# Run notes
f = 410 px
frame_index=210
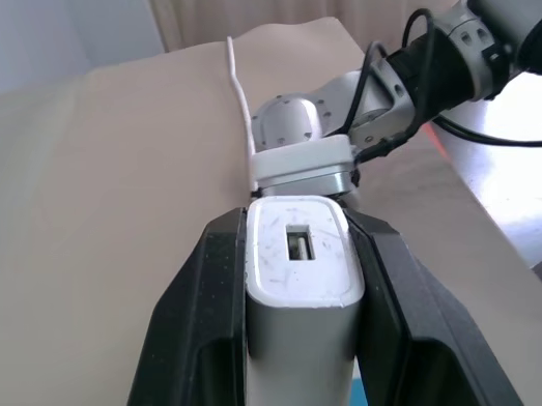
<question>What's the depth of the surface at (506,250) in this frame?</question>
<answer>27.4 centimetres</answer>
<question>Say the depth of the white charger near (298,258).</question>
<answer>8.6 centimetres</answer>
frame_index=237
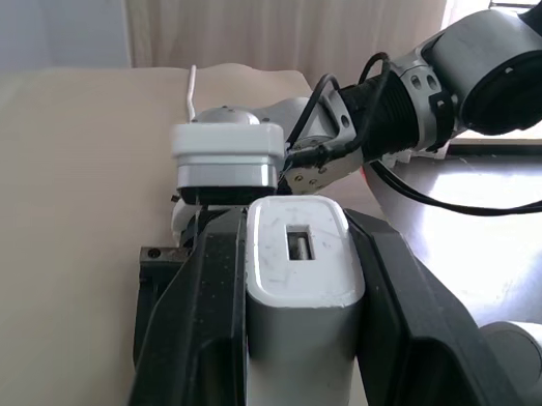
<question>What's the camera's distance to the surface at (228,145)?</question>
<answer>16.7 centimetres</answer>
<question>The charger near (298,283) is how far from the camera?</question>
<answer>7.6 centimetres</answer>
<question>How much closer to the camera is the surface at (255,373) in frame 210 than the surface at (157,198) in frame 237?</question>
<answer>25.8 centimetres</answer>
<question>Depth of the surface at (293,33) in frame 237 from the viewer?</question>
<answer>158.4 centimetres</answer>
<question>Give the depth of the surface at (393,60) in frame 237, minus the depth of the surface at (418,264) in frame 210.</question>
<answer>20.5 centimetres</answer>
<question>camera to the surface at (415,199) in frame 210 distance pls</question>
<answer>32.5 centimetres</answer>
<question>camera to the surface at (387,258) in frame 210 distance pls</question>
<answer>7.5 centimetres</answer>
